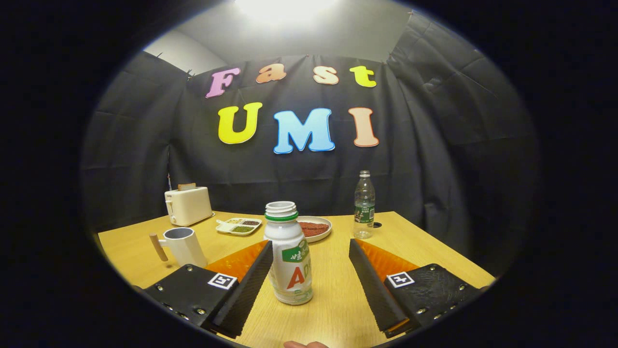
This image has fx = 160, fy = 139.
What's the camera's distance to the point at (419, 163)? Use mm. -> 778 millimetres
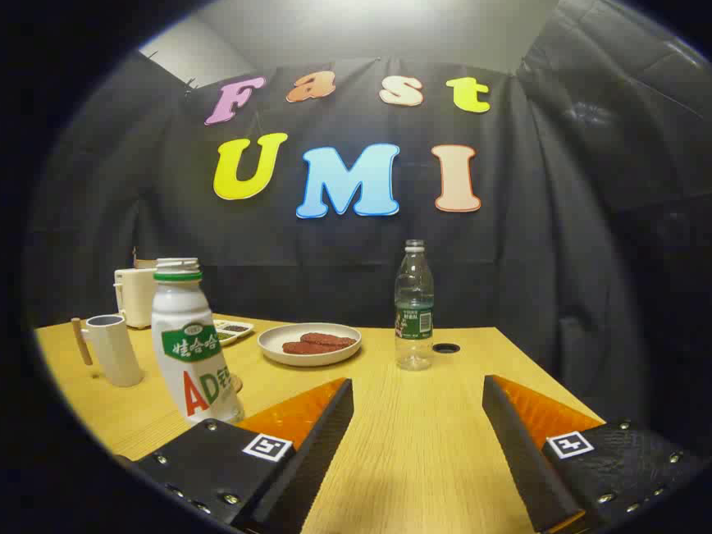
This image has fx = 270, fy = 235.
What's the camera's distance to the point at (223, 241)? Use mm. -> 940 millimetres
